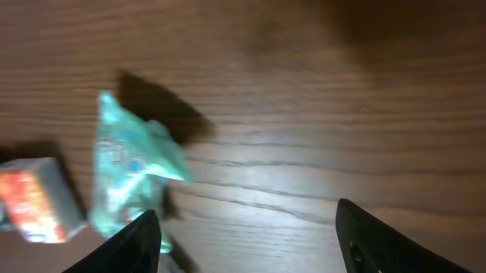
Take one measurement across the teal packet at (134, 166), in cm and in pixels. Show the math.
Physical size ≈ 6.5 cm
Edges: (94, 164), (189, 170)
Apparent size = √((189 − 94)² + (170 − 164)²) = 95 px
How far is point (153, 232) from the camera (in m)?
0.08
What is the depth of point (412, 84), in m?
0.14
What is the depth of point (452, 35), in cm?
13.0
